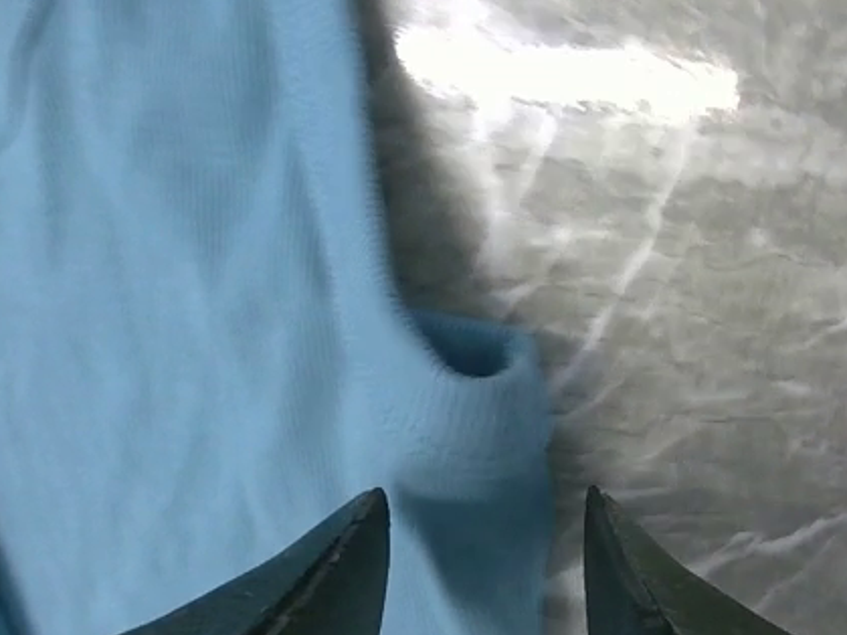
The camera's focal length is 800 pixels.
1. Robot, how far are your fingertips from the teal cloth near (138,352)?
10.3 cm
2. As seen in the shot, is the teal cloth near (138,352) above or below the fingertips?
above
